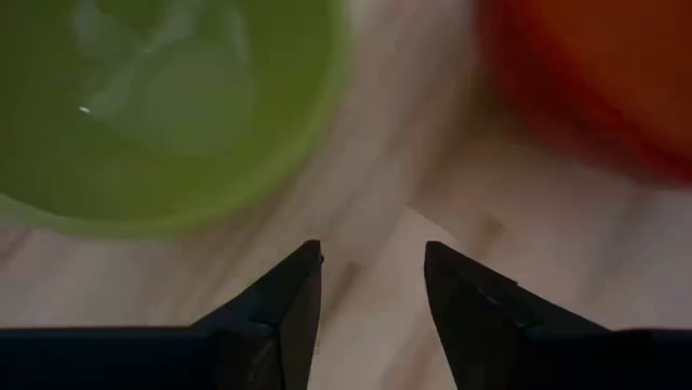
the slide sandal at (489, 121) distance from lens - not in the image
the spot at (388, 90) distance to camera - 24.9 centimeters
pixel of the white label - not in the image
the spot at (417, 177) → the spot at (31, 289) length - 24.6 centimeters
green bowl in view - yes
